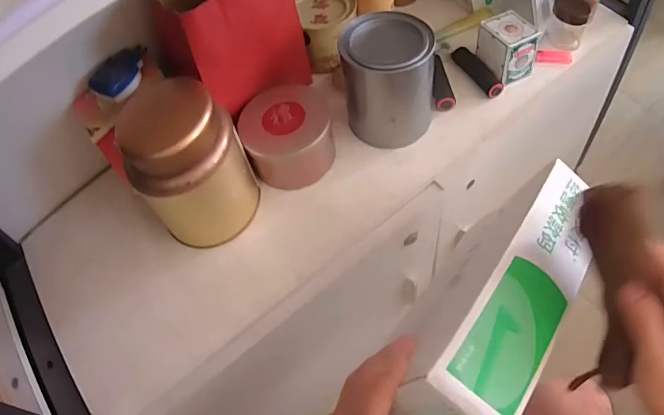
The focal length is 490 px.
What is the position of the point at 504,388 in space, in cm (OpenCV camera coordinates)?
(10.7, 11.7, 28.0)

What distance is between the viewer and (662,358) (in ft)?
0.816

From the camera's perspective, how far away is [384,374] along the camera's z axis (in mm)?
317

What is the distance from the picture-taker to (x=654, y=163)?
3.218 ft

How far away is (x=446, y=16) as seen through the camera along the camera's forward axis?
65.7cm

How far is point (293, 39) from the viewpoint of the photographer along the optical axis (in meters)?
0.533

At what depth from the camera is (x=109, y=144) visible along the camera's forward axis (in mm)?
471

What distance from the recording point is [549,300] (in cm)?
31.9

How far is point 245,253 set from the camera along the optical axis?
0.500 metres

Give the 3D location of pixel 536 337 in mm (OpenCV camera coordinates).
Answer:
(138, 91, 304)

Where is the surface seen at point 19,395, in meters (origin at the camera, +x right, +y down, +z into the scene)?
(-0.357, 0.203, 0.428)

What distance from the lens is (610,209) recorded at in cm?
26.4
